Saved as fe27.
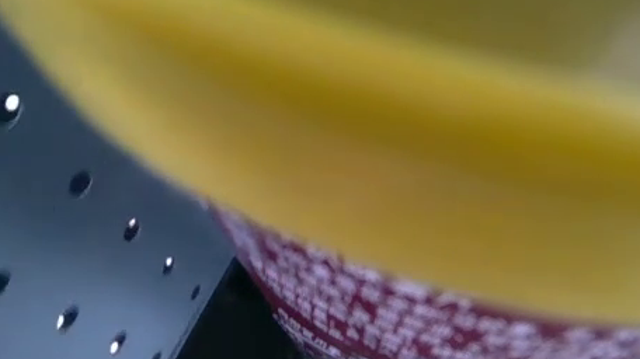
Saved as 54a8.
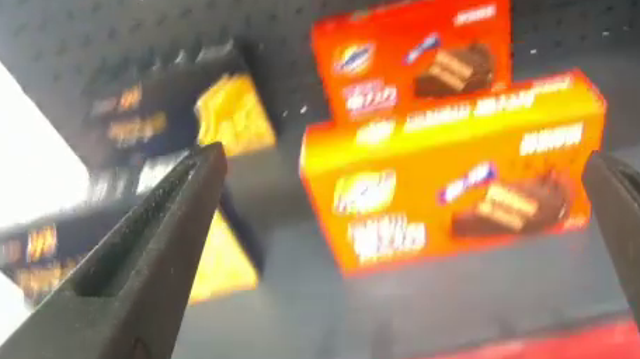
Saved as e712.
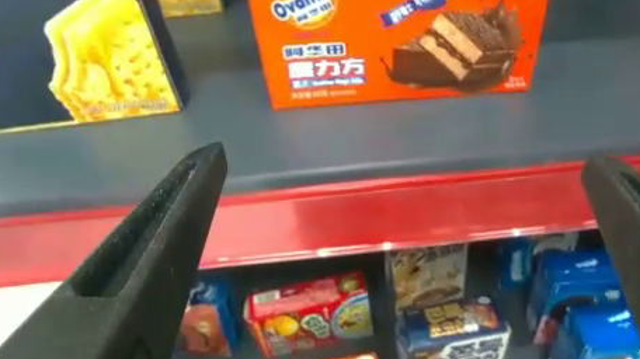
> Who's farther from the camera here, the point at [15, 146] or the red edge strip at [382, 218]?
point at [15, 146]
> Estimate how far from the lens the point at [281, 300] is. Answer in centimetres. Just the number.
56.0
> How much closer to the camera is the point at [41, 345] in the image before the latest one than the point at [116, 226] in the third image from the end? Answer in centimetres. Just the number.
4.9
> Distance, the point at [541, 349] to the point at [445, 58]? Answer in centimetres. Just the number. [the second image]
27.3
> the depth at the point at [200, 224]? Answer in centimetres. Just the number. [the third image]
11.1
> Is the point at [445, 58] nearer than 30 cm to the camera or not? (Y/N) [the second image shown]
N
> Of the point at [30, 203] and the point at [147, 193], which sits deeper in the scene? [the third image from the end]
point at [147, 193]
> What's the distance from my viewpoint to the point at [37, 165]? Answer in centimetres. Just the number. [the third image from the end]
9.4
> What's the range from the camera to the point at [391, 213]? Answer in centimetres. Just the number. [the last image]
25.0
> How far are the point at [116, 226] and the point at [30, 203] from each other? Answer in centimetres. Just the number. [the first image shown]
2.6
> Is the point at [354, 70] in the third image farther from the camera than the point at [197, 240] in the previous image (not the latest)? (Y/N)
Y
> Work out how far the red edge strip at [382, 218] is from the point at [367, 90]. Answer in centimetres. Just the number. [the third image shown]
8.4
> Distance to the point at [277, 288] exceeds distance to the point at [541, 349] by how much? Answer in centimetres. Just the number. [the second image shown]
7.6
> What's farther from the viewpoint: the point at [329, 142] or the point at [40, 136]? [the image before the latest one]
point at [40, 136]
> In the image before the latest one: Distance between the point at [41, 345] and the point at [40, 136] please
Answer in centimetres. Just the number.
54.4
